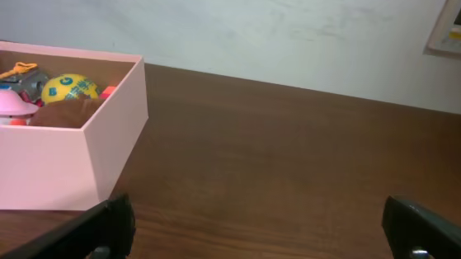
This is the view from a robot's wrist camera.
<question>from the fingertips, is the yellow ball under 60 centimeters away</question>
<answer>Yes.</answer>
